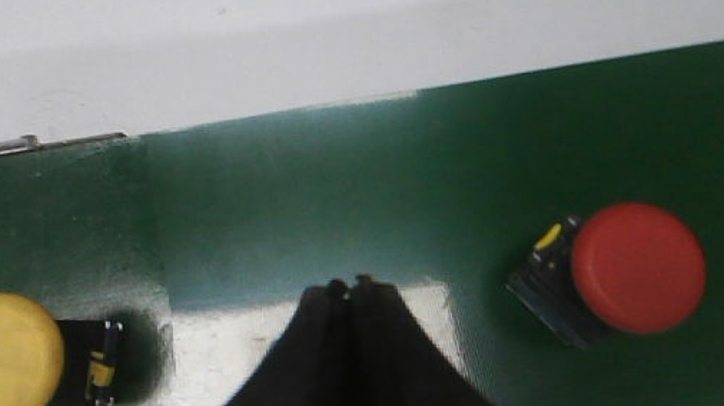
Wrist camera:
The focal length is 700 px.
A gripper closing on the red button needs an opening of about 1.6 inches.
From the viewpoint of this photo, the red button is 8.7 inches away.
